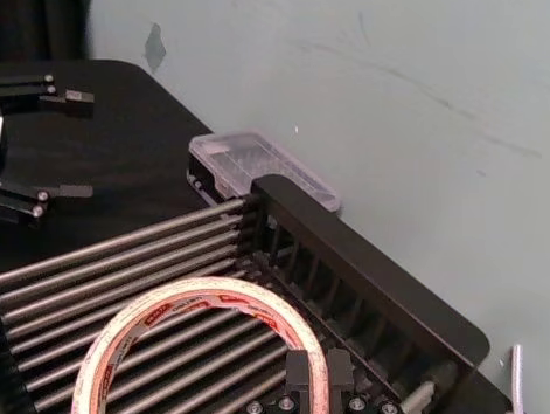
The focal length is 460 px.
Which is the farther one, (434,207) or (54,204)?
(434,207)

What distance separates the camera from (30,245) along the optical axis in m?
0.400

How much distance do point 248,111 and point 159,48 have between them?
0.804 ft

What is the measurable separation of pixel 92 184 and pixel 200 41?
24.4cm

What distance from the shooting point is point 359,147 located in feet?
1.381

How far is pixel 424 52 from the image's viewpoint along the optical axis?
1.122 feet

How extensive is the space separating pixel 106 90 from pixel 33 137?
16.6 cm

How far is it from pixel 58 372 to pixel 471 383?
0.297 meters

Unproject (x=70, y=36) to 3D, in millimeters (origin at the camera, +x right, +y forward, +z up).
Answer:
(-376, 877, 313)

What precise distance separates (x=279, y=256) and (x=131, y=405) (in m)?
0.177

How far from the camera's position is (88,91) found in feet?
2.199

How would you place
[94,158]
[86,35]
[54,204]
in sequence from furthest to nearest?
[86,35] → [94,158] → [54,204]

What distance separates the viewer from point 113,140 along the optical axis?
1.858ft

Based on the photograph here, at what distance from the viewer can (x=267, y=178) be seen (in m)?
0.379

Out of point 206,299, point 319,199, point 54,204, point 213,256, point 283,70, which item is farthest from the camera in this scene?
point 283,70

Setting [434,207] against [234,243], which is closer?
[434,207]

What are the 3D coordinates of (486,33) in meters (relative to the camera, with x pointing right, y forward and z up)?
(0.141, 0.300, 0.116)

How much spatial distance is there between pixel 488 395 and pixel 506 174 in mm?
170

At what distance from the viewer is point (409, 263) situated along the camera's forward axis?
1.325 feet

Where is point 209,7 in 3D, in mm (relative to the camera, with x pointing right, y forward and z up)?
(-79, 571, 242)

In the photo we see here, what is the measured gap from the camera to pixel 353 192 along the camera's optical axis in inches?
17.40

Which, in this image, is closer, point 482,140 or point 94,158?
point 482,140

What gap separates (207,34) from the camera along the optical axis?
1.935ft
